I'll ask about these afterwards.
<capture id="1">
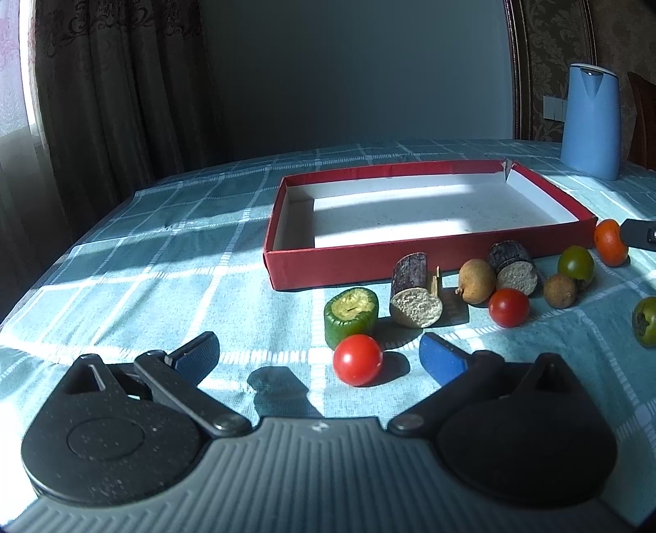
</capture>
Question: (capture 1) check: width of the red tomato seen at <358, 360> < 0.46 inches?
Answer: no

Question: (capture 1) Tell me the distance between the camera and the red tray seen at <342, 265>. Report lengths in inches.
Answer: 8.6 inches

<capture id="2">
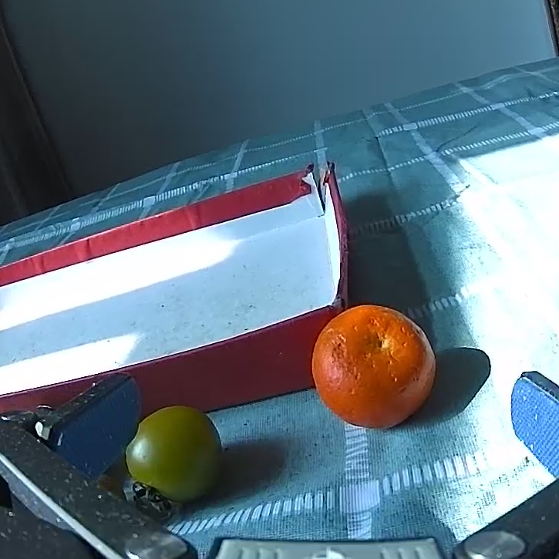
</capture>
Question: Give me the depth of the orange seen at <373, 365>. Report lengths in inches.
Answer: 7.6 inches

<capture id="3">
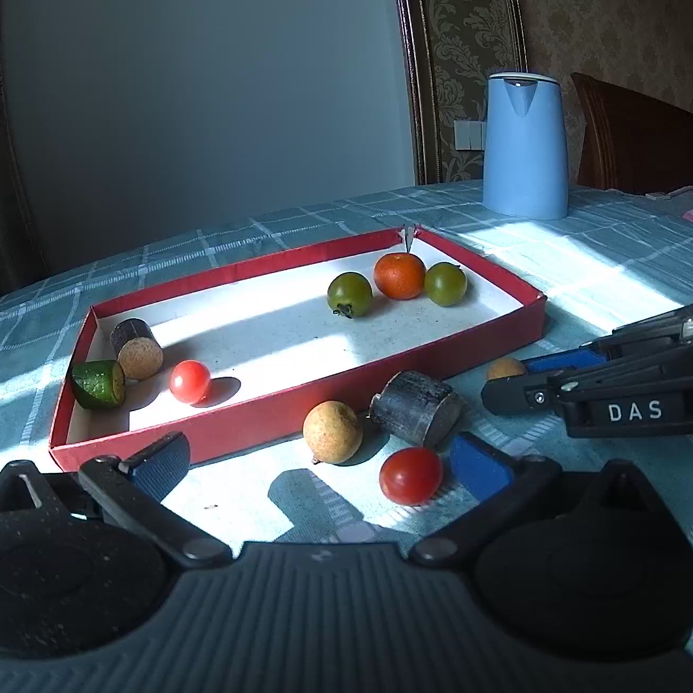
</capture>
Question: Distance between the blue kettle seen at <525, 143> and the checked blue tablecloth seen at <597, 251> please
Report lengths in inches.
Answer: 8.3 inches

